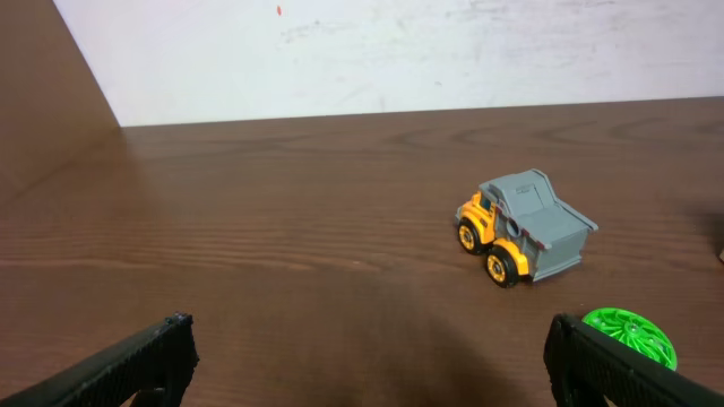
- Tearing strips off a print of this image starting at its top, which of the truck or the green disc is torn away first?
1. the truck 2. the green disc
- 1
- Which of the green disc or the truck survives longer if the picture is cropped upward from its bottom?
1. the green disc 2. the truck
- 2
